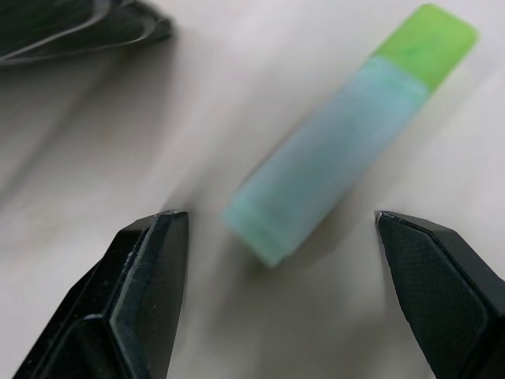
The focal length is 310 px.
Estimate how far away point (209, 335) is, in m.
0.09
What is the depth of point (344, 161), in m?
0.09
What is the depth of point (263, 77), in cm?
11.5
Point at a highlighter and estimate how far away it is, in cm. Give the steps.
Position in the image: (339, 151)
Opposite edges: (322, 104), (379, 154)
Apparent span = √((379 − 322)² + (154 − 104)²) = 76 px
Real span ≈ 2.4 cm
Depth = focal length × real span / apparent span = 310 × 2.4 / 76 = 9.8 cm
